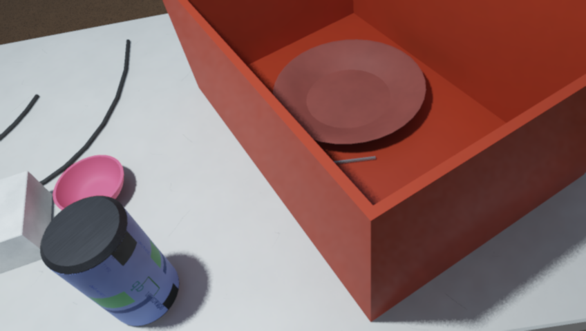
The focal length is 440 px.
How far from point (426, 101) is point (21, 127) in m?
0.531

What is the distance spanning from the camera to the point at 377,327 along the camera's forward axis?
36.8cm

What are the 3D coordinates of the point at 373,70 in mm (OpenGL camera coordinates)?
(102, 120, -552)

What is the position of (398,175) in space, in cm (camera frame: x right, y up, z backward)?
(11.0, -1.0, -45.6)

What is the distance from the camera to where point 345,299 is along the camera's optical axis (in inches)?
15.24

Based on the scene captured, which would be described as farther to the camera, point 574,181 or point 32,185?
point 32,185

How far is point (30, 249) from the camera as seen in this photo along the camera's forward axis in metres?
0.441

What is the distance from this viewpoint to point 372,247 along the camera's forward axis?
265 millimetres

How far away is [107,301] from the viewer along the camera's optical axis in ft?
1.139

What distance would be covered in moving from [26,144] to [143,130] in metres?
0.159

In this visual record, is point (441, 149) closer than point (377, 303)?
No

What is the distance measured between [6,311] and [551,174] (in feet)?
1.701

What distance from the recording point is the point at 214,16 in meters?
0.529

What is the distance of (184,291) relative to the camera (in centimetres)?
41.3

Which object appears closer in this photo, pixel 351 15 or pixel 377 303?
pixel 377 303

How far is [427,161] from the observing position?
1.516 ft

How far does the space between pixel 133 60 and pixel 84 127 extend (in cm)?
13.7

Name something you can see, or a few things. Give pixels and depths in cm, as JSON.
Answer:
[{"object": "plate", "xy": [351, 90], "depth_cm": 53.8}, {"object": "can", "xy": [110, 260], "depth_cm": 31.3}, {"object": "bowl", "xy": [89, 180], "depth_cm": 50.9}]
